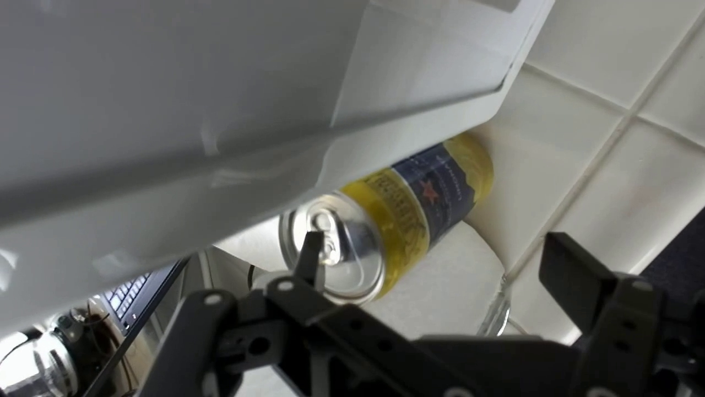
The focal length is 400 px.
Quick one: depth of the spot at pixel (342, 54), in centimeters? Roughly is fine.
Looks like 8 cm.

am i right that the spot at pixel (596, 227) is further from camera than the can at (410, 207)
Yep

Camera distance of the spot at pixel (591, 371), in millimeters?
Somewhere near 74 mm.

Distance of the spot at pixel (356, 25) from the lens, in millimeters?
It's 83 mm away.

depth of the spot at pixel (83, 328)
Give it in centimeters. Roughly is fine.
Maybe 69 cm.

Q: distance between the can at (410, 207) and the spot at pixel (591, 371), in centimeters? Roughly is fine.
That's roughly 10 cm.

